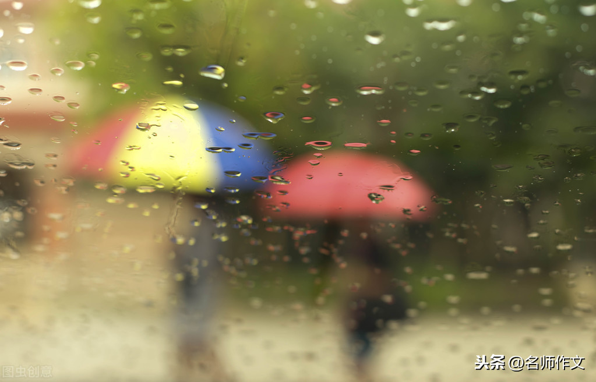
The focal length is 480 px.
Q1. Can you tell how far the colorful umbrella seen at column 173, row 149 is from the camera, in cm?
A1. about 262.0 cm

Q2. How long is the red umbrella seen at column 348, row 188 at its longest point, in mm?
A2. about 906 mm

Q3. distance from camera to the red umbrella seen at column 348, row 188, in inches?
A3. about 104.1 in

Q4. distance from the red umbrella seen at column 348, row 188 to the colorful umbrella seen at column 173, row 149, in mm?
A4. about 987 mm

